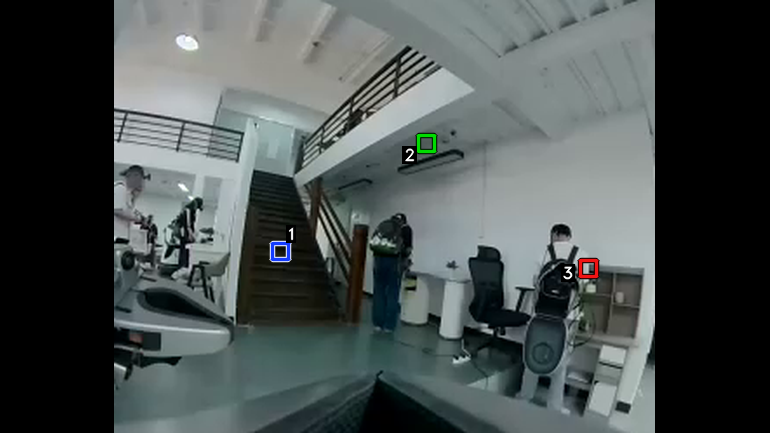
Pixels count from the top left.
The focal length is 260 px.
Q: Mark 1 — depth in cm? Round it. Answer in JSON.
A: {"value_cm": 375}
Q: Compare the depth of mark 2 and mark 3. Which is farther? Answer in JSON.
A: {"value": "mark 2"}
